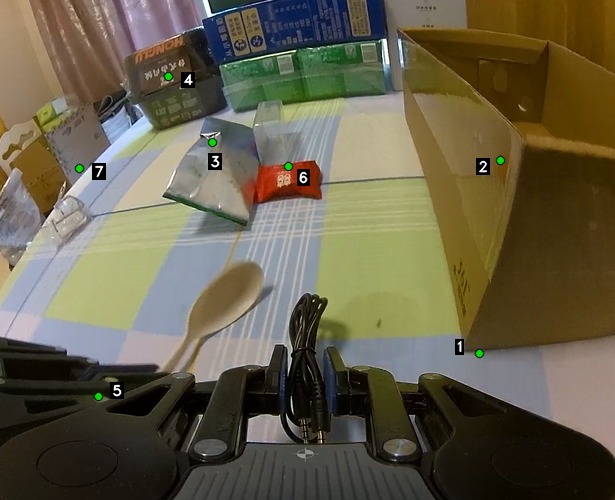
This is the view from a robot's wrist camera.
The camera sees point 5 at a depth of 11 centimeters.
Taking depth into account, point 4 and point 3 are 29 centimeters apart.
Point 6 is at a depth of 30 centimeters.
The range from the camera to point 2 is 10 centimeters.
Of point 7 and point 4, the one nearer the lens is point 4.
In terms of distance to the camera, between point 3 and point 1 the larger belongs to point 3.
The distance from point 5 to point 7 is 125 centimeters.
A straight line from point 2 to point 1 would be 11 centimeters long.
